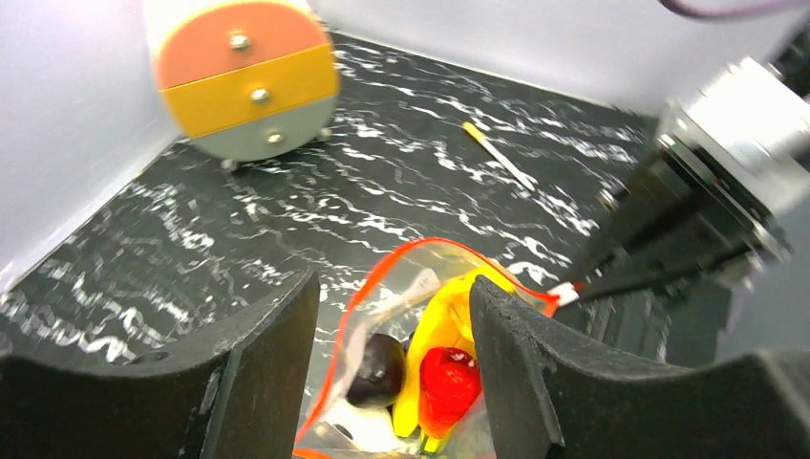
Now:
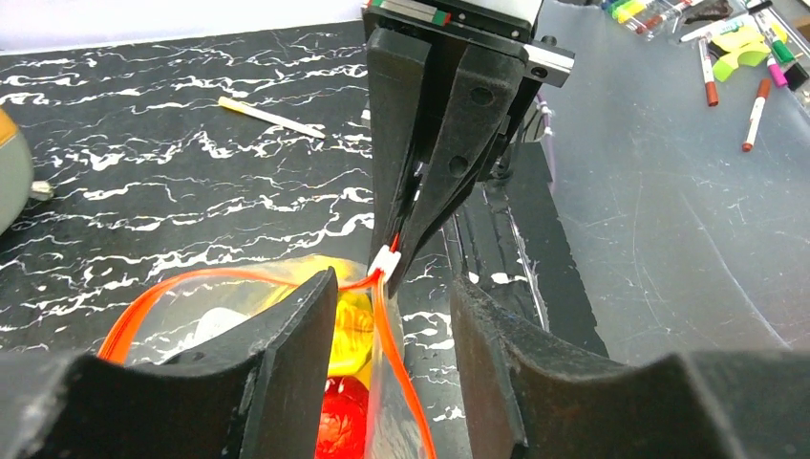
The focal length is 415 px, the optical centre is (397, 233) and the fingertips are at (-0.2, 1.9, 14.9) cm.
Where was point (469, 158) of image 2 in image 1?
[666, 266]
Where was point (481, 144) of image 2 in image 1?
[681, 264]
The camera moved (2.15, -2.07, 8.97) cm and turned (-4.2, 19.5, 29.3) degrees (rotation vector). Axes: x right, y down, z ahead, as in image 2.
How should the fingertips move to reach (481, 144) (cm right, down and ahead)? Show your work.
Match in image 1: (681, 264)
Lens distortion: small
Corrected for the turn = (681, 264) rotated by (4.2, -19.5, -29.3) degrees = (489, 141)
Shift in x = 489 - 481 = 8 px, too small to triangulate
Estimated depth: about 15.8 cm
Right of the camera = (x - centre x) * depth / focal length = (481 - 397) * 15.8 / 415 = 3.2 cm
Down from the camera = (y - centre y) * depth / focal length = (144 - 233) * 15.8 / 415 = -3.4 cm
From the fingertips = (right, down, depth) - fingertips = (3.2, -3.4, 15.8) - (-0.2, 1.9, 14.9) = (3.4, -5.3, 0.9) cm
Between the fingers? no
